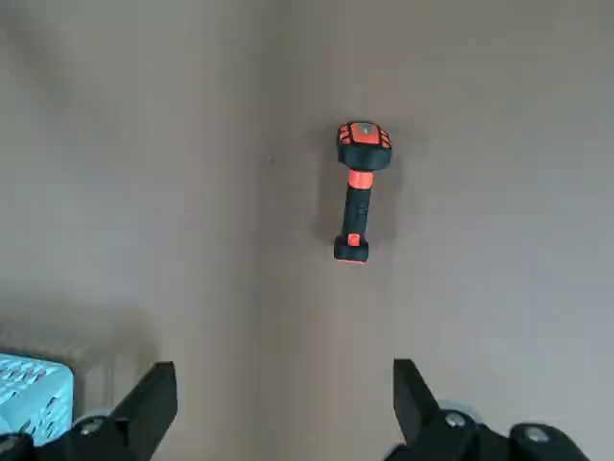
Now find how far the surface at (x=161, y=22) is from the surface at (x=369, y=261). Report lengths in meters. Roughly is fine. Approximately 0.46m.
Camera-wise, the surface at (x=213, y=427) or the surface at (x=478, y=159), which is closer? It's the surface at (x=478, y=159).
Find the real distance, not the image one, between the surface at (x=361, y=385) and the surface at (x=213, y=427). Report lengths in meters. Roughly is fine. roughly 0.26m
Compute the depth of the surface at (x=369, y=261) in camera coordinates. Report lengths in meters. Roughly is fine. It's about 0.57m away.
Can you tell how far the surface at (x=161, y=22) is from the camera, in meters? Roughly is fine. 0.52m from the camera.
